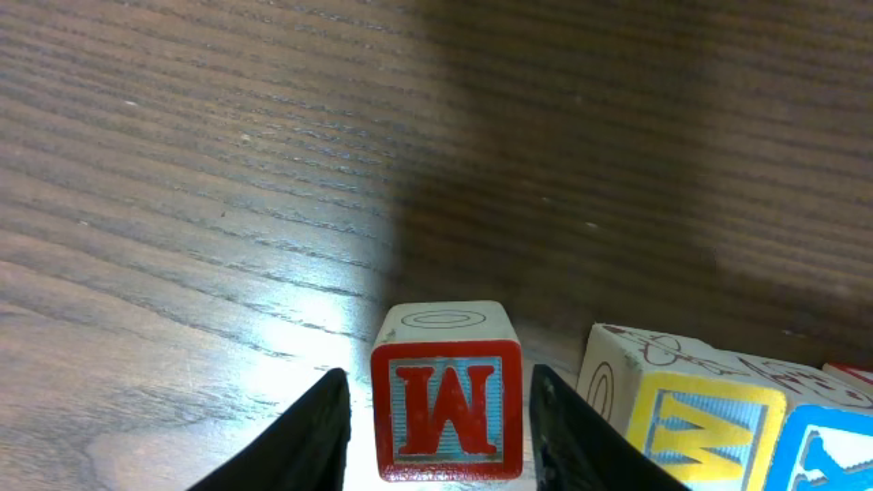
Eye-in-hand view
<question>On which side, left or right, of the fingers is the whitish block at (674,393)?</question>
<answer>Right.</answer>
